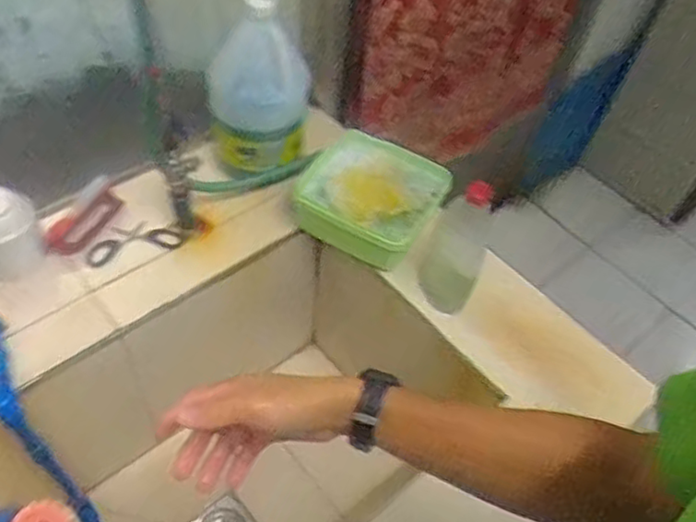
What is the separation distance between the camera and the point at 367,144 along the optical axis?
40.60 inches

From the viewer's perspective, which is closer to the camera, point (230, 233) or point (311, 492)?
point (230, 233)

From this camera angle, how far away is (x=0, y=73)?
803 millimetres

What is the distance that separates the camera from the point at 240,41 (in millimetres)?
901

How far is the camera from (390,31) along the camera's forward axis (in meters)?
1.175

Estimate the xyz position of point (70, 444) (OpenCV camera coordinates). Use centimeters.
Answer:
(-45.3, 29.8, 104.0)

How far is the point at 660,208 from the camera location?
2316 mm

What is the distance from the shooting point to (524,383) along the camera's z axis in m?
0.903

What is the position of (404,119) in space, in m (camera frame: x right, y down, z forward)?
(0.134, -0.338, 1.557)

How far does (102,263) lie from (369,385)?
53.4 cm

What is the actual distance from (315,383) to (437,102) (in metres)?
1.162

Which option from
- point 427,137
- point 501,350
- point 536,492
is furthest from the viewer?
point 427,137

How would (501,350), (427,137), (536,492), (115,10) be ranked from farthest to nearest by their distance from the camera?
1. (427,137)
2. (501,350)
3. (115,10)
4. (536,492)

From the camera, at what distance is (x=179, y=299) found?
0.925 m

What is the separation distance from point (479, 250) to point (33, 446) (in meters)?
0.700

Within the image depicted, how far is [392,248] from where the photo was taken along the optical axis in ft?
3.050

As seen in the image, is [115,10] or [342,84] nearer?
[115,10]

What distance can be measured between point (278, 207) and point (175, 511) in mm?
543

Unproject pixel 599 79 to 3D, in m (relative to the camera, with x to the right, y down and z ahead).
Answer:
(0.661, -0.477, 1.735)

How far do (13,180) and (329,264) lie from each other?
19.43 inches

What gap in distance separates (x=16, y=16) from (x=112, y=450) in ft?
2.249

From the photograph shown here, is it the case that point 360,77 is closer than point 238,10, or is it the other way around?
point 238,10

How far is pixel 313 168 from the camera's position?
3.372 ft
